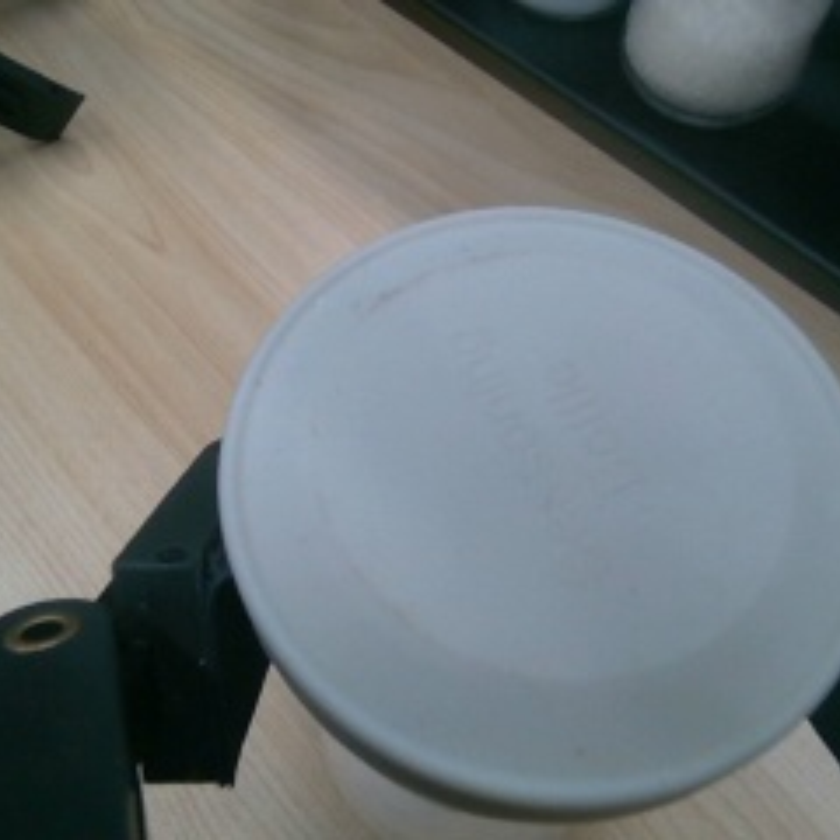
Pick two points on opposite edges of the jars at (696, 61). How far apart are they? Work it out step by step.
Physical size ≈ 5.8 cm
Opposite edges: (628, 61), (803, 61)
Size in pixels = 803 − 628 = 175 px
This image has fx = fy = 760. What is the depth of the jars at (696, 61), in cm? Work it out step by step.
Distance = focal length × physical size ÷ size in pixels = 760 × 5.8 ÷ 175 = 25.2 cm
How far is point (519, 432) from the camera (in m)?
0.07
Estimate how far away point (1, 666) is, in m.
0.06
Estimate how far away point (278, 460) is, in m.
0.07
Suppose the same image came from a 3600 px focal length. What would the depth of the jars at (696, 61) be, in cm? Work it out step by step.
Distance = focal length × physical size ÷ size in pixels = 3600 × 5.8 ÷ 175 = 119.3 cm
